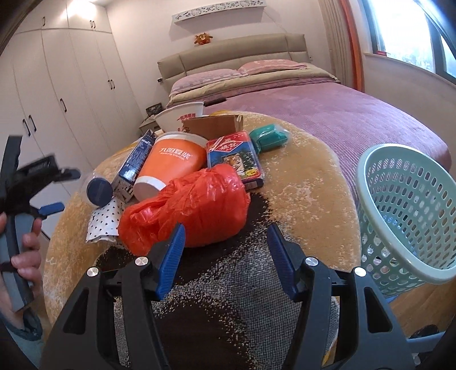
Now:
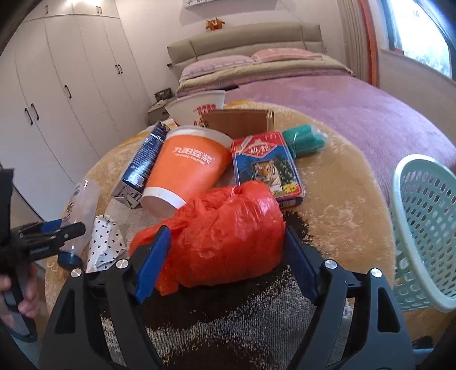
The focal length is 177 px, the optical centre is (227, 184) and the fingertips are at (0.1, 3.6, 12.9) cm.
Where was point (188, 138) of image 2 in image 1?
[171, 141]
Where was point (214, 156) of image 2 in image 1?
[192, 154]
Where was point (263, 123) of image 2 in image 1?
[232, 125]
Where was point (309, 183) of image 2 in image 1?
[271, 170]
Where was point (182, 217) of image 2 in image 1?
[164, 194]
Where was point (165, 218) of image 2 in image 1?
[151, 197]
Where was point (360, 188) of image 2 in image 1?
[319, 171]
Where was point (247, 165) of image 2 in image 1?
[218, 159]
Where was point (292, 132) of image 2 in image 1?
[258, 131]
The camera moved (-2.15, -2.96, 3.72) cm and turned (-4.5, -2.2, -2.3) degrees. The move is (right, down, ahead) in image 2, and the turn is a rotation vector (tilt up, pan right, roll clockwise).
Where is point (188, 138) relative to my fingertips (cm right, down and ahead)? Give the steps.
Match in image 1: (171, 141)
Lens distortion: too large to triangulate
Depth ≈ 19.6 cm
Right of the camera ≈ -4.6 cm
Down from the camera ≈ -5.3 cm
Offset = (right, down, depth) - fingertips = (-4.6, -5.3, 19.6) - (0.1, 3.6, 12.9) = (-4.7, -8.9, 6.7) cm
Would closing now pinch that exact spot? no
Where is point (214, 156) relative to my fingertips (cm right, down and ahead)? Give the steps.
Match in image 1: (192, 154)
Lens distortion: small
Corrected for the turn = (192, 154) rotated by (4.5, 2.2, 2.3) degrees = (200, 138)
Parallax in y = 138 - 156 = -18 px
Pixels from centre = 138 - 184 = -46 px
Depth = (focal length · move down - pixels from centre · move ahead) / parallax = (177 · (-2.96) - (-46) · 3.72) / (-18) = (-523.92 - (-171.12)) / (-18) = -352.8 / (-18) = 19.6 cm
Right of the camera = (x - centre x) · depth / focal length = (214 - 227) · 19.6 / 177 = -1.4 cm
Down from the camera = (y - centre y) · depth / focal length = (156 - 184) · 19.6 / 177 = -3.1 cm
Offset = (right, down, depth) - fingertips = (-1.4, -3.1, 19.6) - (0.1, 3.6, 12.9) = (-1.5, -6.7, 6.7) cm
Would closing now pinch that exact spot? no
